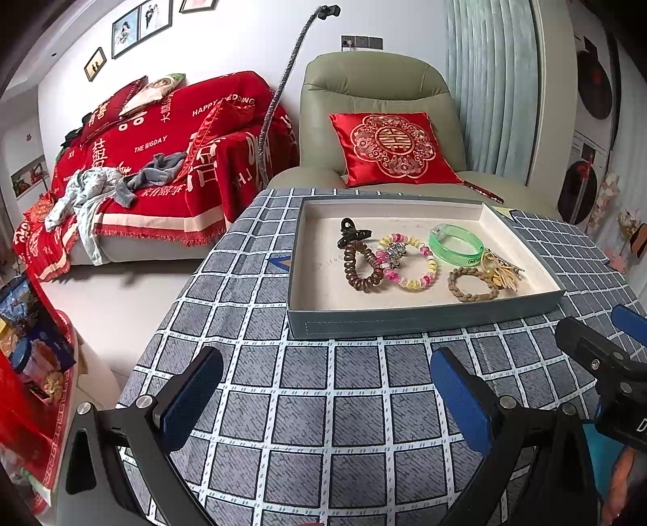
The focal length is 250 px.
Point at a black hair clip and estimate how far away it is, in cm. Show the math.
Pixel: (351, 234)
Edges: (341, 232), (369, 237)
Size in the image = √((369 − 341)² + (237 − 232)²) = 28 px
Actual size ≈ 3.3 cm
Distance from the camera = focal length × actual size ÷ size in the image = 250 × 3.3 ÷ 28 = 29.5 cm
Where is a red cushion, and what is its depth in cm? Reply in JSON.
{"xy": [385, 147], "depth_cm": 76.3}
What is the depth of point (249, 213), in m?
0.376
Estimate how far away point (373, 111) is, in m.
0.888
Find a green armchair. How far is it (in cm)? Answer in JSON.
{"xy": [351, 81], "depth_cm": 85.0}
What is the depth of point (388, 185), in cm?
73.6
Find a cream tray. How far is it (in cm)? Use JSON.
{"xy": [376, 317], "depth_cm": 17.9}
